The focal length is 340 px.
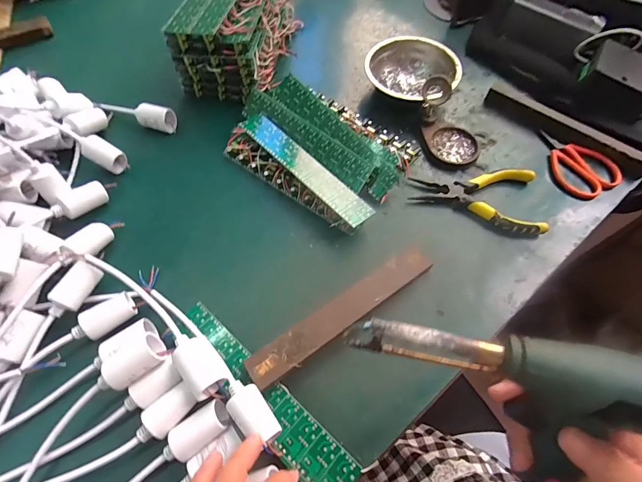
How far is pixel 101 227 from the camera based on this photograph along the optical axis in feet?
1.194

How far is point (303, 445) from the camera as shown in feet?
0.904

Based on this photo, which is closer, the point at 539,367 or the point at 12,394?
the point at 539,367

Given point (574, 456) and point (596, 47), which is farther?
point (596, 47)

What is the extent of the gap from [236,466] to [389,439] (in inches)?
5.41

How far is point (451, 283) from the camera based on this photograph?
1.167 ft

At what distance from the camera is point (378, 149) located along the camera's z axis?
42.1cm

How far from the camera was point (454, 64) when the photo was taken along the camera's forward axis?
46.3 cm

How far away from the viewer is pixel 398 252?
36.2cm

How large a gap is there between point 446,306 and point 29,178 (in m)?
0.457

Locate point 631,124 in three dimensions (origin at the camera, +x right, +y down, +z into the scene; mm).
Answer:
(399, -150, 436)

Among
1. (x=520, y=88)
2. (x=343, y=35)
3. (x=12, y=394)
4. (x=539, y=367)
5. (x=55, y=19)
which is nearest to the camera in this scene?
(x=539, y=367)

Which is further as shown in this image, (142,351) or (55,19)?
(55,19)

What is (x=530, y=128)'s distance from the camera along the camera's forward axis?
44.7 cm

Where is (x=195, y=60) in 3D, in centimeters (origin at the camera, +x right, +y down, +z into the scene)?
(-15.9, -22.7, 42.9)

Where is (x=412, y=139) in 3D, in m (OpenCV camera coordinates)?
(0.121, -0.134, 0.450)

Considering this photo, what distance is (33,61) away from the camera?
51.5 cm

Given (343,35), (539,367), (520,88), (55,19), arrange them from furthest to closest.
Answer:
(343,35)
(55,19)
(520,88)
(539,367)

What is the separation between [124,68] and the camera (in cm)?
51.8

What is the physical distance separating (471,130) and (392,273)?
25.4cm

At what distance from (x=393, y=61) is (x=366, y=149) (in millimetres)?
194

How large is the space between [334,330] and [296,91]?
0.303 m
